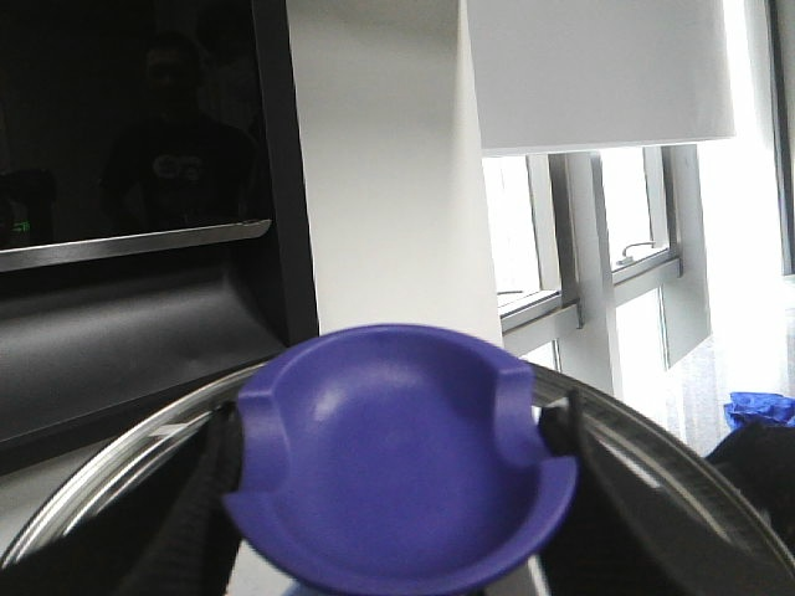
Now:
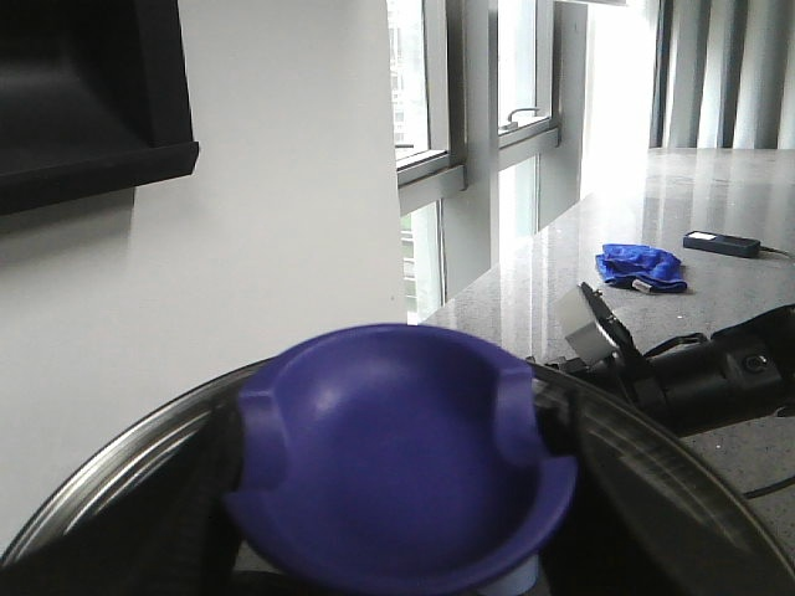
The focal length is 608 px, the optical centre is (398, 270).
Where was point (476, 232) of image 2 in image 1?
[596, 372]
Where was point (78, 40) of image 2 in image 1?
[236, 266]
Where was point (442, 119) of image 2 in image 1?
[552, 262]
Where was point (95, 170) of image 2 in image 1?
hidden
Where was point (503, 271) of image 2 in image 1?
hidden
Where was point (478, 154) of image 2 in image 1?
[592, 292]
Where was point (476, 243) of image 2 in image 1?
[597, 383]
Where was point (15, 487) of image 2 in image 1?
out of view
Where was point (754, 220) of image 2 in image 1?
out of view
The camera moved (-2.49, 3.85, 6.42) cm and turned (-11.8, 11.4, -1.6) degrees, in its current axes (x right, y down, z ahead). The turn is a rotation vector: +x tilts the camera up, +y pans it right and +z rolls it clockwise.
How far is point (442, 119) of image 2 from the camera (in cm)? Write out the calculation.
Match in image 1: (552, 262)
Lens distortion: small
Corrected for the turn = (552, 262) rotated by (11.8, -11.4, 1.6) degrees = (431, 139)
Disparity in y = 139 - 119 = 20 px
Pixels from centre = 139 - 270 = -131 px
Depth = (focal length * move down - pixels from centre * move ahead) / disparity = (608 * 3.85 - (-131) * 6.42) / 20 = (2340.8 - (-841.02)) / 20 = 3181.82 / 20 = 159.1 cm
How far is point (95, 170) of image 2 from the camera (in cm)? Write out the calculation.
Match in image 1: hidden, so can't triangulate
Depth ≈ 36.7 cm
